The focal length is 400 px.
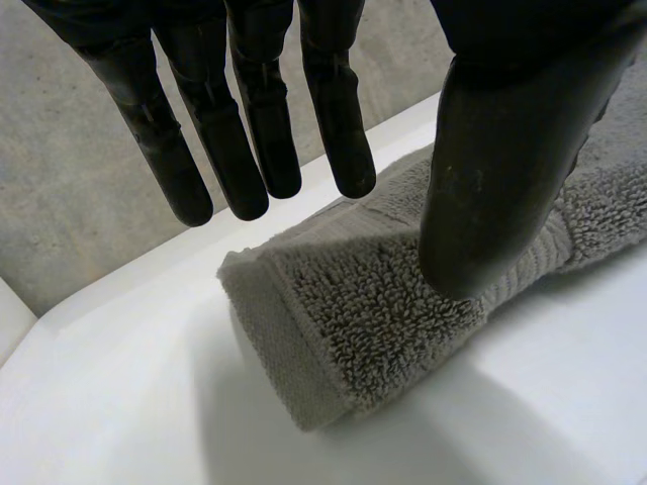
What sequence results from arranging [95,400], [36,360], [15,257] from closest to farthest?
1. [95,400]
2. [36,360]
3. [15,257]

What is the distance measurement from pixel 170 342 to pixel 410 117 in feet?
1.481

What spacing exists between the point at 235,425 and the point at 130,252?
412 mm

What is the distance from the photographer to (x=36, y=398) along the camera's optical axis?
1.036 ft

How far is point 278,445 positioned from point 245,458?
0.057 ft

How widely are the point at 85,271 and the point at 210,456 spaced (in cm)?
43.1

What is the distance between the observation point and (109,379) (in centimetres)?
30.1

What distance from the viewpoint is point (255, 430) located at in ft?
0.642

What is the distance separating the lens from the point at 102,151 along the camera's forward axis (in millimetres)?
504

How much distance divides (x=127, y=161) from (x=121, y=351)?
284mm

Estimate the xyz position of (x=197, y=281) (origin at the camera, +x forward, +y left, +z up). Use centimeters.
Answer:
(39.4, 12.6, -3.5)

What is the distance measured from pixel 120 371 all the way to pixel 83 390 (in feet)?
0.100

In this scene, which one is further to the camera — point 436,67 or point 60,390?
point 436,67

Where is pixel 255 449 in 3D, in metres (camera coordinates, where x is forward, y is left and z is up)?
(0.186, 0.033, -0.096)

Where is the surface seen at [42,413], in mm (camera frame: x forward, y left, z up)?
(293, 209, -125)

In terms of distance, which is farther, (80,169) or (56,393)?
(80,169)

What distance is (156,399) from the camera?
257mm

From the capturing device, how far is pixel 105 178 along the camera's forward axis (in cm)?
51.2

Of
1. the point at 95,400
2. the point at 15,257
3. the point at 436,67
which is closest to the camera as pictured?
the point at 95,400

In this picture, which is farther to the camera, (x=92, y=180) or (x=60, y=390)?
(x=92, y=180)

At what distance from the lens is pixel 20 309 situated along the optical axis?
0.481 m

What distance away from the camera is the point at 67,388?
31.3 cm

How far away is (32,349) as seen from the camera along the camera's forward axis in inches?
16.17
